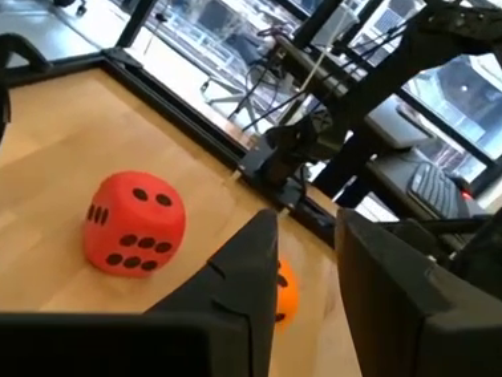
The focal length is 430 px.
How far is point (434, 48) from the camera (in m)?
0.603
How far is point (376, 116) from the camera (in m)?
1.451
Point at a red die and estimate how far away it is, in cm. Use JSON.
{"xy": [134, 226], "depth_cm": 44.2}
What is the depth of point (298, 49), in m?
1.363
